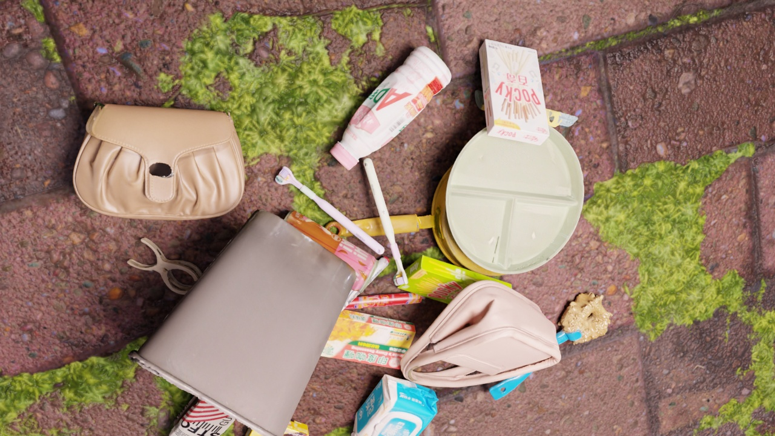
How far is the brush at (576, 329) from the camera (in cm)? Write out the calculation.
Edges: (497, 399), (601, 295)
Real span across the line of sight ~ 24.7 cm
Span in the image = sqrt((601 - 497)**2 + (399 - 295)**2) = 147 px
Focal length ~ 560 px
Distance from the camera = focal length * real span / span in the image = 560 * 24.7 / 147 = 94.1 cm
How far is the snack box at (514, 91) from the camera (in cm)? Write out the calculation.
Edges: (508, 43), (518, 141)
Real span across the line of sight ~ 13.9 cm
Span in the image = sqrt((518 - 508)**2 + (141 - 43)**2) = 99 px
Distance from the camera = focal length * real span / span in the image = 560 * 13.9 / 99 = 78.6 cm
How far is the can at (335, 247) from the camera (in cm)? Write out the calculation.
Edges: (287, 214), (361, 291)
Real span across the line of sight ~ 15.4 cm
Span in the image = sqrt((361 - 287)**2 + (291 - 214)**2) = 107 px
Distance from the camera = focal length * real span / span in the image = 560 * 15.4 / 107 = 80.6 cm
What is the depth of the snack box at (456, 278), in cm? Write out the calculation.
Edges: (417, 259), (510, 288)
Real span across the line of sight ~ 15.0 cm
Span in the image = sqrt((510 - 417)**2 + (288 - 259)**2) = 97 px
Distance from the camera = focal length * real span / span in the image = 560 * 15.0 / 97 = 86.6 cm
